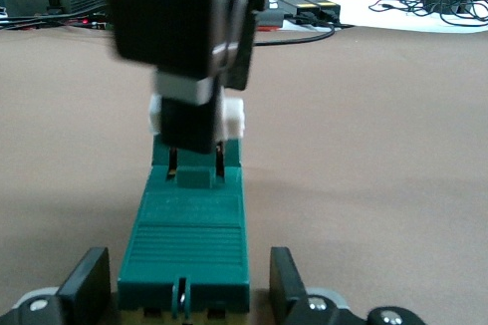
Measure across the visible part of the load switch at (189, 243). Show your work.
Real size ~ 4.3 cm
Endpoints: (129, 242), (247, 244)
Size in the image = sqrt((247 - 129)**2 + (244 - 242)**2) = 118 px
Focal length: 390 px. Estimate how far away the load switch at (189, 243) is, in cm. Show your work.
Depth = focal length * real size / size in the image = 390 * 4.3 / 118 = 14.2 cm
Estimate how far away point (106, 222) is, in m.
0.196
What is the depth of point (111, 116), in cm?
31.8
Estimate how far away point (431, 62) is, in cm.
44.9
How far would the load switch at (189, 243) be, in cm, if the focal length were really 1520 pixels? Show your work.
Depth = focal length * real size / size in the image = 1520 * 4.3 / 118 = 55.4 cm
